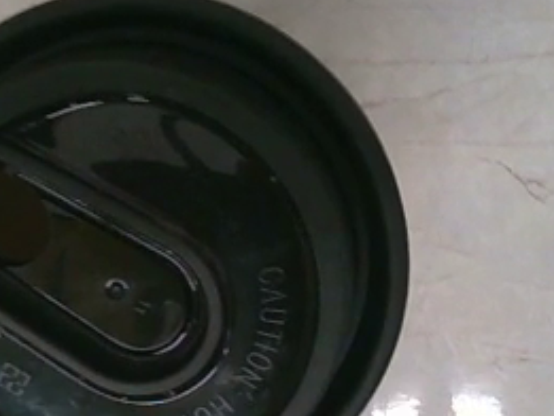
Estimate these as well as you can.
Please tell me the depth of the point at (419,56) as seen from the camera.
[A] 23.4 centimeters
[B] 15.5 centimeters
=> A
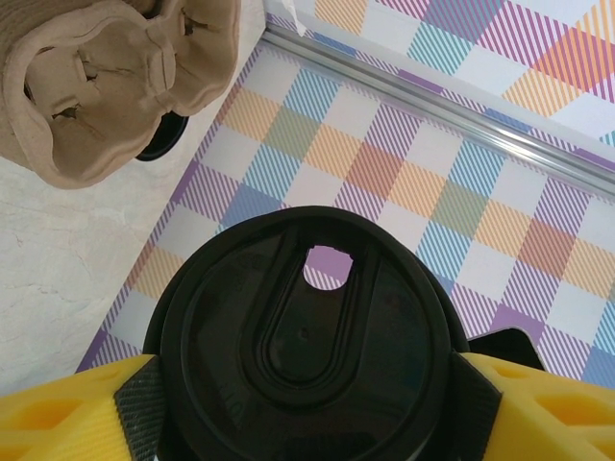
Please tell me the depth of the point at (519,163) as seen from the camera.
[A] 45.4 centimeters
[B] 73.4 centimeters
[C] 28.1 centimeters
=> B
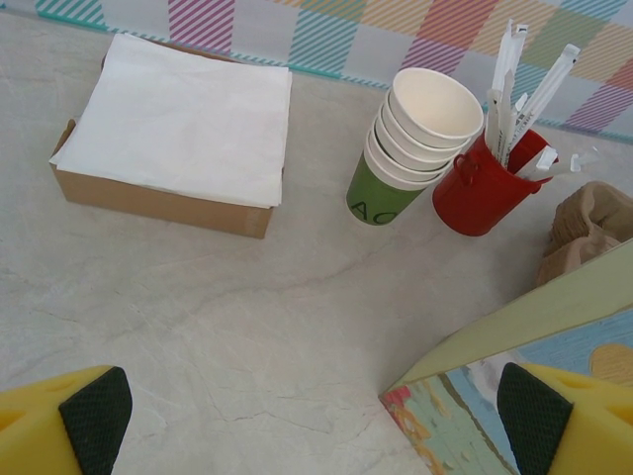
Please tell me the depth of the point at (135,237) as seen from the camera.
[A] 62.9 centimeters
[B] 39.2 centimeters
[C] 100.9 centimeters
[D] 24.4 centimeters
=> B
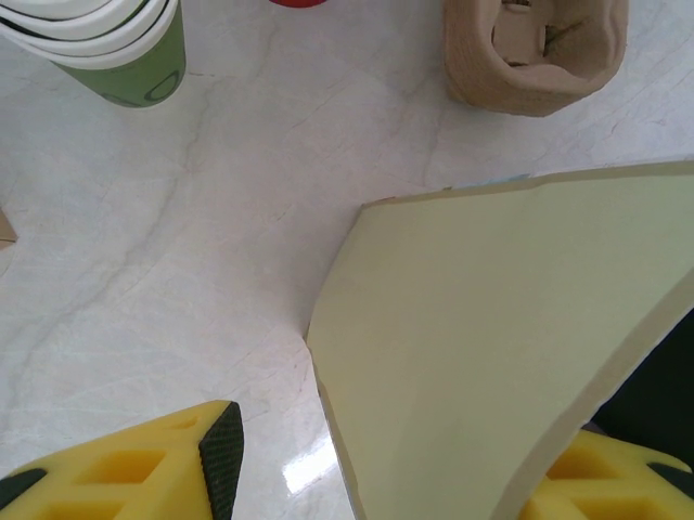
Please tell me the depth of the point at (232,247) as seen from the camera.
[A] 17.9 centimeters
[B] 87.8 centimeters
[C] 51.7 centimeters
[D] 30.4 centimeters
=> D
